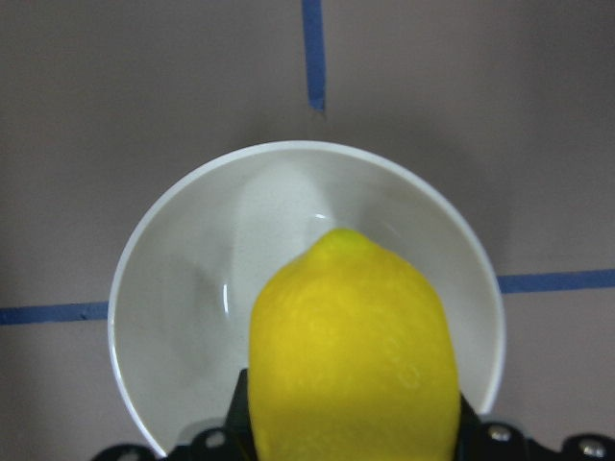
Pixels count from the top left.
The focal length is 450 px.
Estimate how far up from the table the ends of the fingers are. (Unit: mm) ~81 mm
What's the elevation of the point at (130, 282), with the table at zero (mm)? ~54 mm
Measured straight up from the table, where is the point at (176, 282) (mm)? ~27 mm
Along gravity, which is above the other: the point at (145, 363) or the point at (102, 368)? The point at (145, 363)
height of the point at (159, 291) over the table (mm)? ~36 mm
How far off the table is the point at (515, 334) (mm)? ~0 mm
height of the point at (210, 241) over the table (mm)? ~16 mm
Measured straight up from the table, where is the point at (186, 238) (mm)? ~27 mm
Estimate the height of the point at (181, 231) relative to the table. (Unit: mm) ~32 mm
